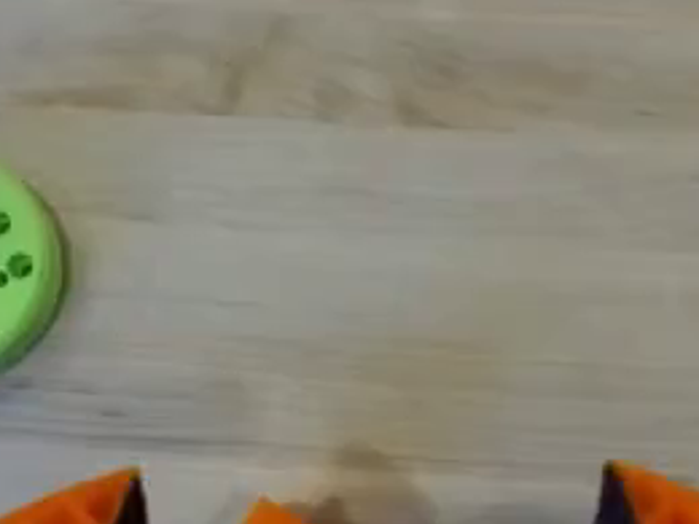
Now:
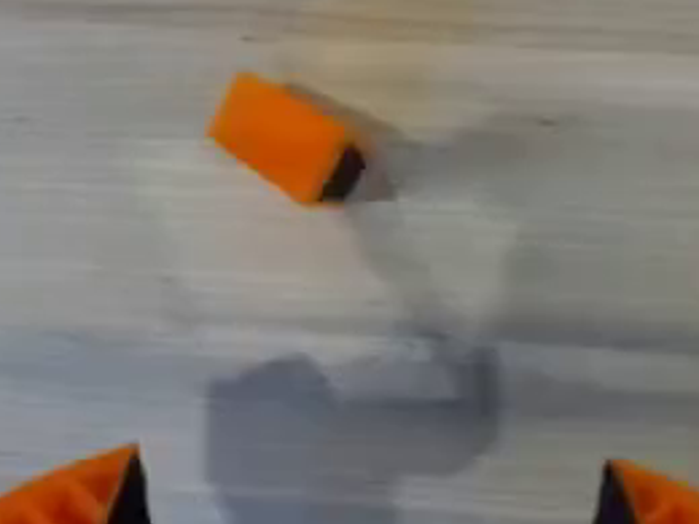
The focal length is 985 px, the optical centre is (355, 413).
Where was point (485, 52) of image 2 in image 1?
[454, 480]
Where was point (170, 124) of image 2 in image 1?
out of view
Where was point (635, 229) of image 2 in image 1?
out of view
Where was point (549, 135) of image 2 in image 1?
out of view
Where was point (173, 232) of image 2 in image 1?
out of view
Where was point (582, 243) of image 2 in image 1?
out of view
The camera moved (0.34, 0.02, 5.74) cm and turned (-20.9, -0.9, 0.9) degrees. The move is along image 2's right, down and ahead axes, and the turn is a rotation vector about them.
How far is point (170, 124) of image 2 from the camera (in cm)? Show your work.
Match in image 1: out of view, so can't triangulate
Depth by eye ≈ 30.2 cm
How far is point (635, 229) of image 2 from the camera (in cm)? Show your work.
Match in image 1: out of view, so can't triangulate
Depth by eye ≈ 30.2 cm
